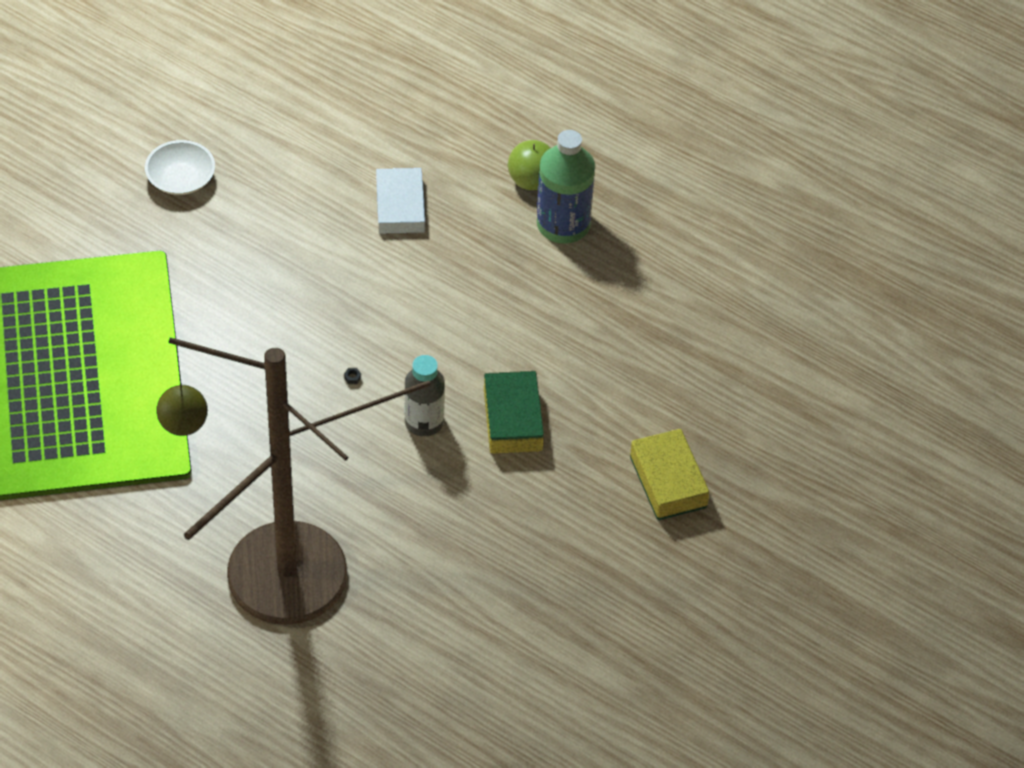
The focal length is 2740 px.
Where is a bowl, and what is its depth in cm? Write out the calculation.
Position in the image: (180, 167)
Edge pixels: (145, 167), (214, 167)
Size in the image = 214 - 145 = 69 px
Real size ~ 8.9 cm
Depth = focal length * real size / size in the image = 2740 * 8.9 / 69 = 353.4 cm
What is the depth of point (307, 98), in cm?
366.3
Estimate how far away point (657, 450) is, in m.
3.292
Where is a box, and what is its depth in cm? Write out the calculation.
Position in the image: (400, 200)
Edge pixels: (377, 201), (422, 199)
Size in the image = sqrt((422 - 377)**2 + (201 - 199)**2) = 45 px
Real size ~ 5.8 cm
Depth = focal length * real size / size in the image = 2740 * 5.8 / 45 = 353.2 cm
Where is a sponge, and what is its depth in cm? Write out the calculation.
Position in the image: (513, 412)
Edge pixels: (486, 414), (540, 409)
Size in the image = sqrt((540 - 486)**2 + (414 - 409)**2) = 54 px
Real size ~ 6.6 cm
Depth = focal length * real size / size in the image = 2740 * 6.6 / 54 = 334.9 cm
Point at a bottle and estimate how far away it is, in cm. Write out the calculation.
Position in the image: (565, 190)
Edge pixels: (539, 184), (593, 189)
Size in the image = sqrt((593 - 539)**2 + (189 - 184)**2) = 54 px
Real size ~ 6.8 cm
Depth = focal length * real size / size in the image = 2740 * 6.8 / 54 = 345.0 cm
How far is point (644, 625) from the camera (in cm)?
318.3
